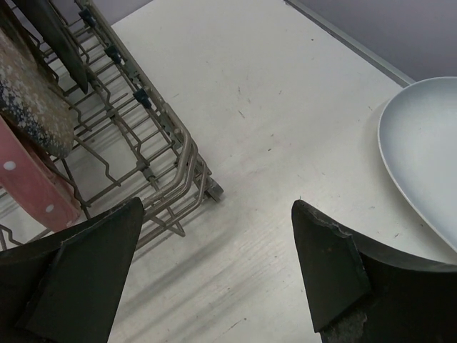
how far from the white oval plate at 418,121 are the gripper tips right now approximately 303mm
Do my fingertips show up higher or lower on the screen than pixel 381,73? lower
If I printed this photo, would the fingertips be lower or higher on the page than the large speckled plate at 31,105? lower
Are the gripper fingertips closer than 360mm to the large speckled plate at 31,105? yes
